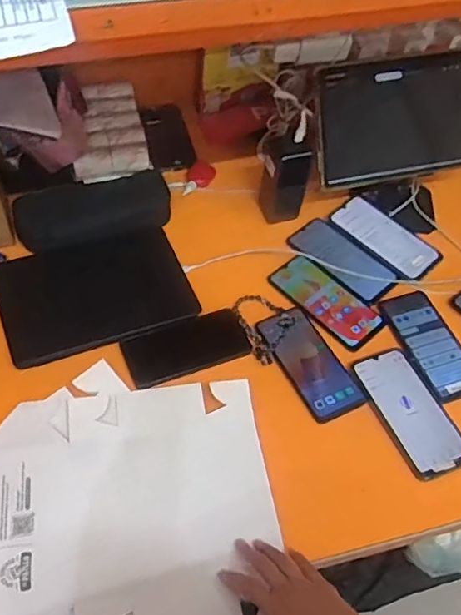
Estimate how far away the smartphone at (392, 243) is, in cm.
82.3
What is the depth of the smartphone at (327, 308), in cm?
74.8
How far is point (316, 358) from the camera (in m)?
0.70
